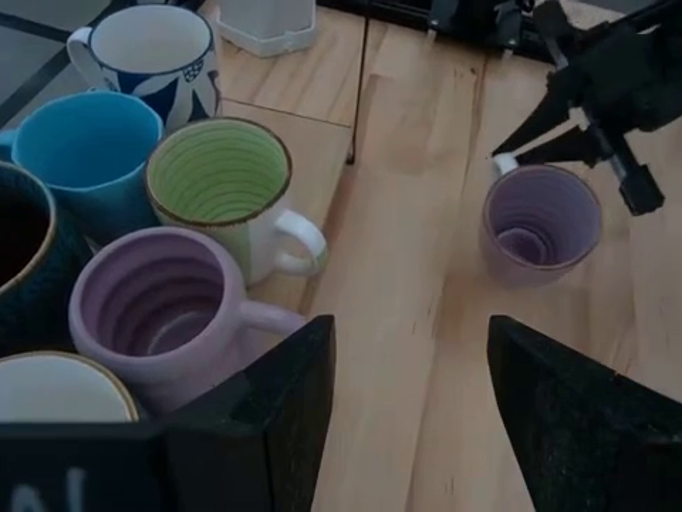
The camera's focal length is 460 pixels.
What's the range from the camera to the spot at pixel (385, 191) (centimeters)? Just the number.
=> 48.2
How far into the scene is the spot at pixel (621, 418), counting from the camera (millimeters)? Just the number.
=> 58
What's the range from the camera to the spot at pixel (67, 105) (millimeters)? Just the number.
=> 320
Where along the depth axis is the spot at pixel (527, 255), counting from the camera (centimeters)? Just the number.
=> 40.6
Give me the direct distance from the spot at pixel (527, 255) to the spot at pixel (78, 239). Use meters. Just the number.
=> 0.346
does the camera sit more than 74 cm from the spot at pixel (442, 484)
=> no
